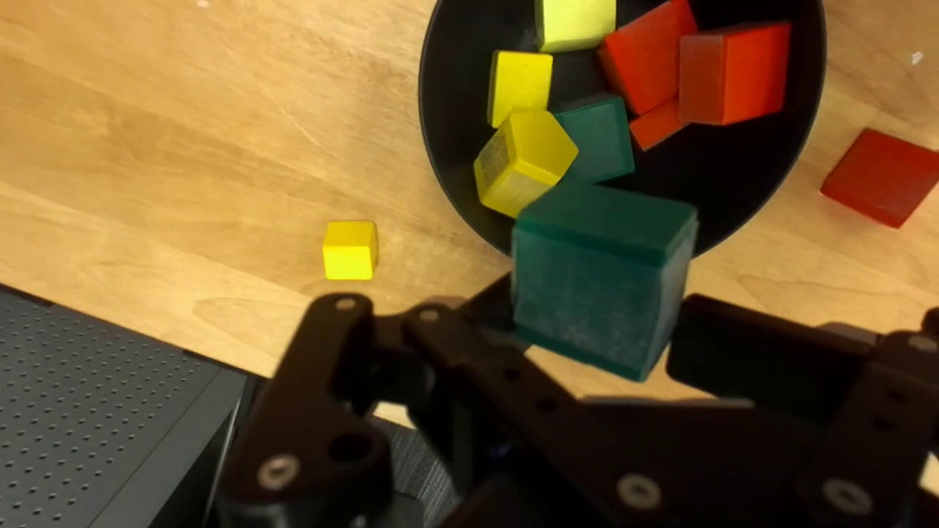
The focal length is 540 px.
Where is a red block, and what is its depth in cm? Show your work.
Position in the image: (883, 177)
Opposite edges: (864, 215), (902, 139)
Span in the image = sqrt((902 - 864)^2 + (215 - 139)^2) = 85 px
Actual span: about 4.3 cm
Depth = focal length * actual span / span in the image = 540 * 4.3 / 85 = 27.3 cm
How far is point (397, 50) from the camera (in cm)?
29.9
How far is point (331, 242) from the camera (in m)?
0.306
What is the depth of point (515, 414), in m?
0.082
